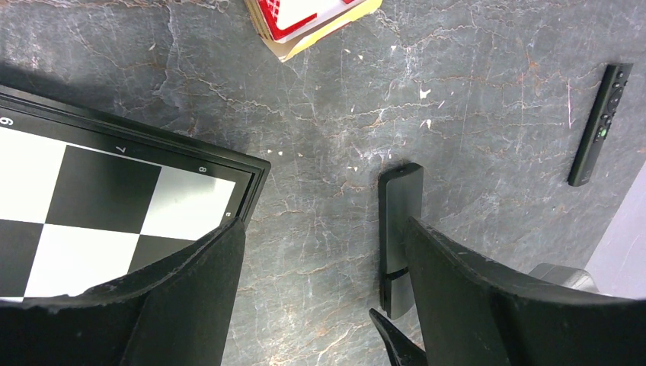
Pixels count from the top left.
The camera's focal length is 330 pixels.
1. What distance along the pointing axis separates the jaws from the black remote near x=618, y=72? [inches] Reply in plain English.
The along-axis distance from the fingertips to the black remote works out to 9.7 inches.
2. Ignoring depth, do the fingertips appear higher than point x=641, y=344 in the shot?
Yes.
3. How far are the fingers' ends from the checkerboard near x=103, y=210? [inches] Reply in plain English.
The checkerboard near x=103, y=210 sits 3.8 inches from the gripper's fingertips.
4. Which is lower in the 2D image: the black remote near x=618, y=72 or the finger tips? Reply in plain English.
In the 2D image, the finger tips appear lower than the black remote near x=618, y=72.
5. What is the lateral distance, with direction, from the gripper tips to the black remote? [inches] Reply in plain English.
The left-right offset of the black remote with respect to the end effector is 13.0 inches right.
